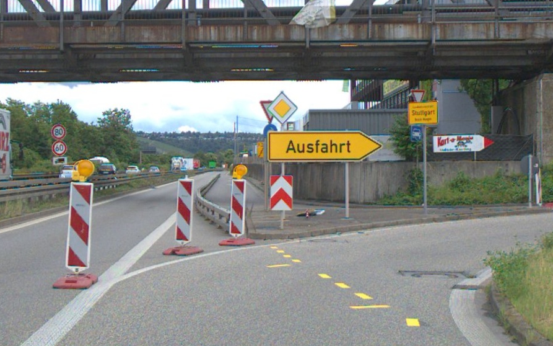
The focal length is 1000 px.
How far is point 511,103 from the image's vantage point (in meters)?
45.1

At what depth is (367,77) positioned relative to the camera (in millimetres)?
47932

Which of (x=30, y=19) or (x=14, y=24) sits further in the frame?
(x=14, y=24)

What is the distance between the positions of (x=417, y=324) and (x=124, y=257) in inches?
304

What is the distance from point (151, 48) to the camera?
42073mm

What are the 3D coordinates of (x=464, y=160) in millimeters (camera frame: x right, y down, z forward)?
(7512, -478, 40135)

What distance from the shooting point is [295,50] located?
137 ft

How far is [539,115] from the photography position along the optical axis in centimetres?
3996

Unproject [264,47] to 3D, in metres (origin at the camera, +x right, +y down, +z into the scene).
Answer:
(-0.51, -5.01, 41.93)

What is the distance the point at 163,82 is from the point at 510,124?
652 inches

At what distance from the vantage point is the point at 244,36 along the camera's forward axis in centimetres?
4043

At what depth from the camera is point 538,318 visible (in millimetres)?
9530

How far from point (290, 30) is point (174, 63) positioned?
18.8 ft

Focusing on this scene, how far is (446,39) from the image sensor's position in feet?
132

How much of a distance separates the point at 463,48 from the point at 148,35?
1298 centimetres

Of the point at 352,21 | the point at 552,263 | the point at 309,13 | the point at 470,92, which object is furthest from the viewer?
the point at 470,92

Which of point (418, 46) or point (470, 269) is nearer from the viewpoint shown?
point (470, 269)

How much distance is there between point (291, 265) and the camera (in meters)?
16.0

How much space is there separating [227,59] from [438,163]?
9990 mm

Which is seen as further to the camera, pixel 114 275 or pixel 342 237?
pixel 342 237

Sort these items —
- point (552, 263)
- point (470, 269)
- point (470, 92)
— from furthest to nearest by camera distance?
point (470, 92) → point (470, 269) → point (552, 263)

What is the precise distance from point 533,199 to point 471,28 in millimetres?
12332

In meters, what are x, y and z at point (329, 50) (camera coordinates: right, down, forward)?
(2.21, -4.88, 41.79)
